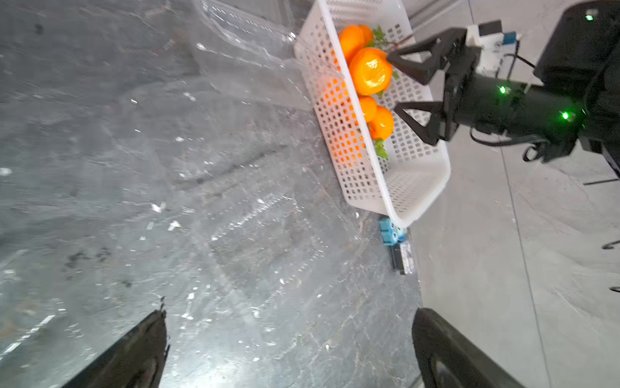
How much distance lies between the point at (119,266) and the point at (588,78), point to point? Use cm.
47.3
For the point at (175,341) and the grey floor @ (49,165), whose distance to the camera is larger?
point at (175,341)
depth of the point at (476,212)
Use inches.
22.4
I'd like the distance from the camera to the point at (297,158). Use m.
0.393
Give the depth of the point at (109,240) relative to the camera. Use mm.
221
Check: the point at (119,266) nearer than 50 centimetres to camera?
Yes.
